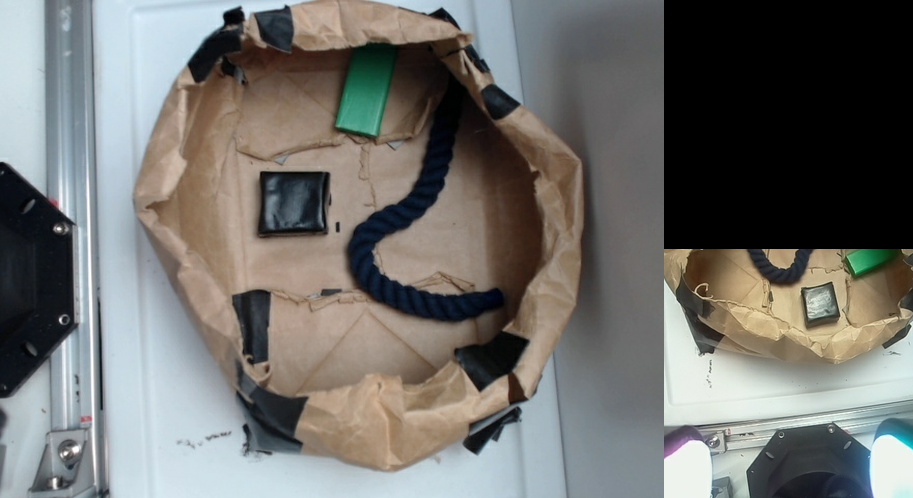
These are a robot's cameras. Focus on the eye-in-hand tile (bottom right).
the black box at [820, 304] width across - 1.6 in
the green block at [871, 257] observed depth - 10.7 in
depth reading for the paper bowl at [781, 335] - 6.6 in
